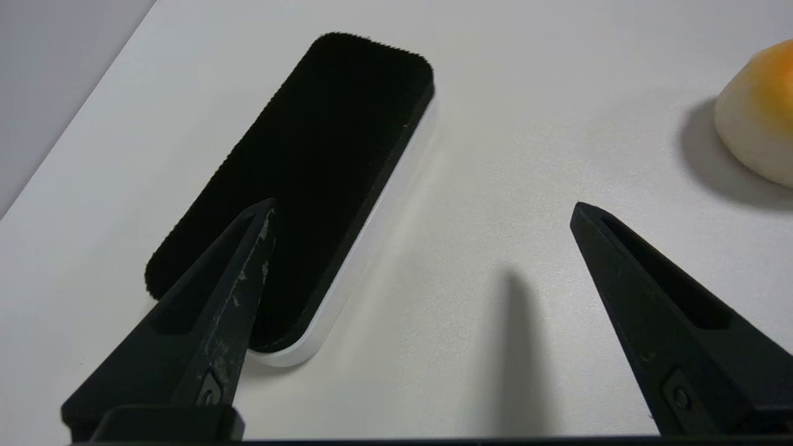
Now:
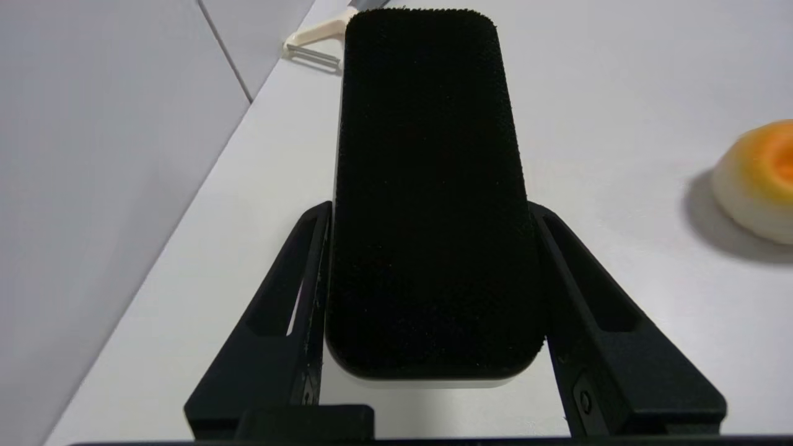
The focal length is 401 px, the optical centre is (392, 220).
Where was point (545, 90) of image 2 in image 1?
[525, 1]
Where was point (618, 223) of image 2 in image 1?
[603, 159]
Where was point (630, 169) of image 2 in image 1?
[619, 96]
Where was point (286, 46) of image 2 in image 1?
out of view
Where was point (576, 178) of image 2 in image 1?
[557, 105]
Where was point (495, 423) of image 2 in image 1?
[449, 396]
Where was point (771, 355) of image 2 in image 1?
[766, 312]
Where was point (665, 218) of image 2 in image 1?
[656, 154]
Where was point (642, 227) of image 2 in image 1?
[631, 165]
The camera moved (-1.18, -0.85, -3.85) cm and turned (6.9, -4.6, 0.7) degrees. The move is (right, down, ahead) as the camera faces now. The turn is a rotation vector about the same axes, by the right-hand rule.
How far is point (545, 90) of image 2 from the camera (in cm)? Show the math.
In image 1: (525, 1)
Lens distortion: small
Without the rotation = (525, 1) rotated by (-6.9, 4.6, -0.7) degrees = (551, 53)
Disparity in y = 53 − 90 = -37 px
Pixels from centre = 53 − 220 = -167 px
Depth = (focal length × move down − pixels from centre × move ahead) / disparity = (401 × (-0.85) − (-167) × (-3.85)) / (-37) = (-340.85 − 642.95) / (-37) = -983.8 / (-37) = 26.6 cm
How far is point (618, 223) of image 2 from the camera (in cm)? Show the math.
In image 1: (603, 159)
Lens distortion: small
Without the rotation = (603, 159) rotated by (-6.9, 4.6, -0.7) degrees = (643, 203)
Disparity in x = 643 − 618 = 25 px
Pixels from centre = 643 − 392 = 251 px
Depth = (focal length × move right − pixels from centre × move ahead) / disparity = (401 × (-1.18) − 251 × (-3.85)) / 25 = (-473.18 − (-966.35)) / 25 = 493.17 / 25 = 19.7 cm
